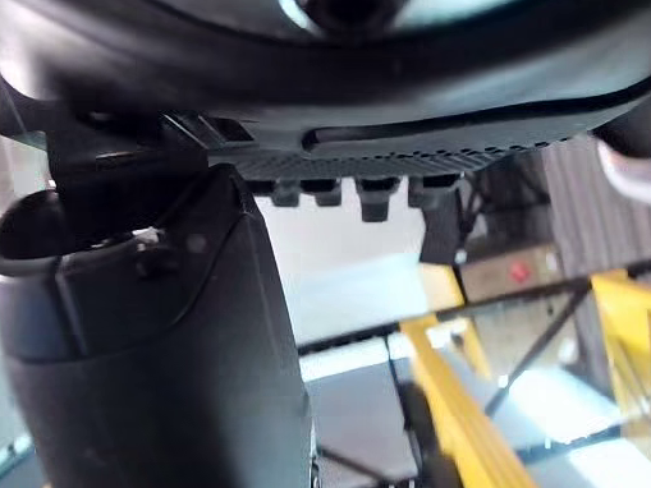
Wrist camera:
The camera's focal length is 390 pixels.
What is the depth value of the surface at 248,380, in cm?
6.5
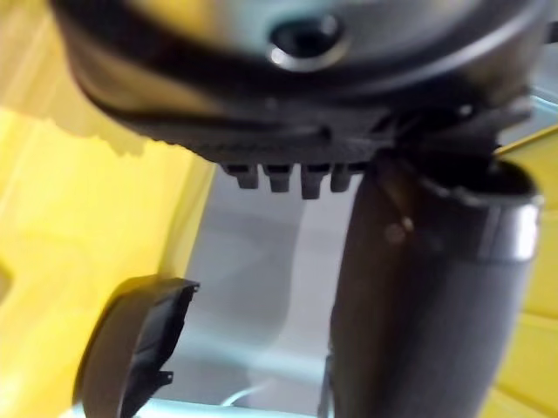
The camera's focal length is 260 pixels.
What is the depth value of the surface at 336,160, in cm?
7.3
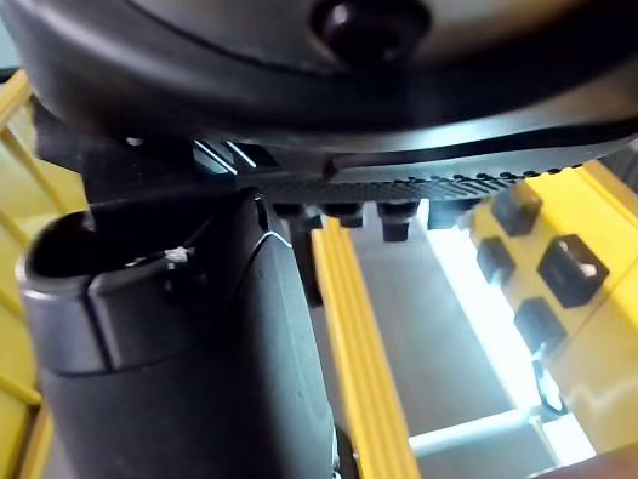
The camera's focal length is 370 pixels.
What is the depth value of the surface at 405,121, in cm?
5.4
